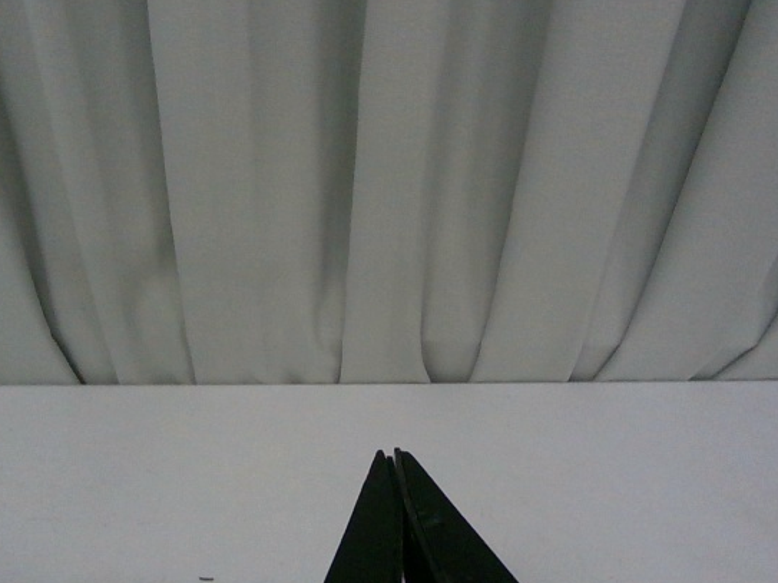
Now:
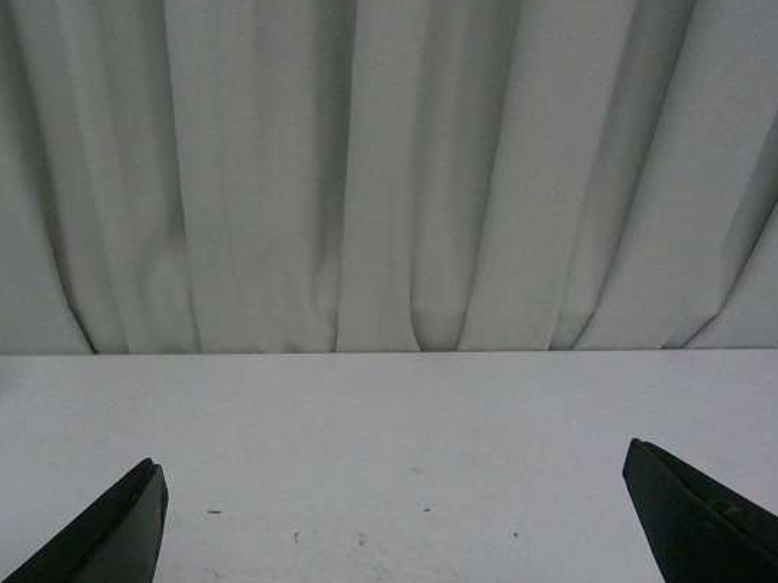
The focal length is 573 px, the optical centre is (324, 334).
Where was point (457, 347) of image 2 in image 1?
[471, 379]
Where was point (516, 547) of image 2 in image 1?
out of view
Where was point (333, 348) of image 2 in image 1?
[336, 379]
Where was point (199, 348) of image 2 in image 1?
[193, 379]
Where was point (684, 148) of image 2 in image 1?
[730, 172]
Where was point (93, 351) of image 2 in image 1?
[80, 381]
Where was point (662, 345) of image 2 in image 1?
[691, 377]
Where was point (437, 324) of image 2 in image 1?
[450, 355]
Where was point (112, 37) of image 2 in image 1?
[90, 47]
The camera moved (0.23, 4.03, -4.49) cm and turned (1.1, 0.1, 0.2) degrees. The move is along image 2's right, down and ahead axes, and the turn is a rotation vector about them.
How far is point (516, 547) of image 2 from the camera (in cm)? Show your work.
Same point in image 1: out of view, so can't triangulate
Depth by eye ≈ 39.3 cm
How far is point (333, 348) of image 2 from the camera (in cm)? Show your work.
Same point in image 1: (336, 379)
Lens distortion: small
Without the rotation = (336, 379) rotated by (-1.1, -0.1, -0.2) degrees = (335, 390)
Disparity in y = 390 - 348 = 42 px
Pixels from centre = 390 - 334 = 56 px
Depth = (focal length × move down - pixels from centre × move ahead) / disparity = (573 × 4.03 - 56 × (-4.49)) / 42 = (2309.19 - (-251.44)) / 42 = 2560.63 / 42 = 61.0 cm
